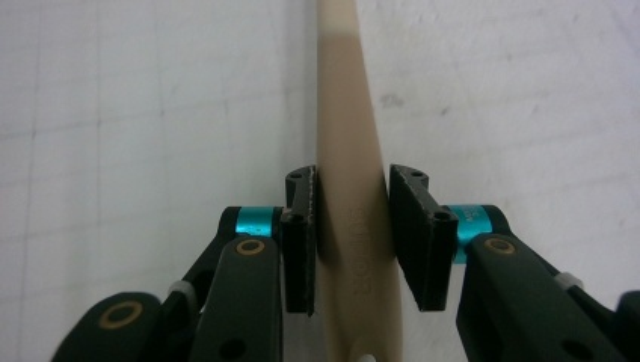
[INFO] point-to-point distance the spot at x=27, y=62–the spot at x=86, y=273 (meters): 0.090
[INFO] farther from camera (the spot at x=613, y=36 vs the spot at x=206, y=162): spot at x=613, y=36
[INFO] the spot at x=418, y=109 depth (from camera) (meters): 0.128
[INFO] viewer distance to the spot at x=544, y=153 (meters): 0.124
[INFO] camera depth of the spot at x=27, y=62 (meters): 0.130
[INFO] farther object (the spot at x=86, y=273 | the spot at x=500, y=319): spot at x=86, y=273
[INFO] d(the spot at x=544, y=153, the spot at x=206, y=162) (meters): 0.127
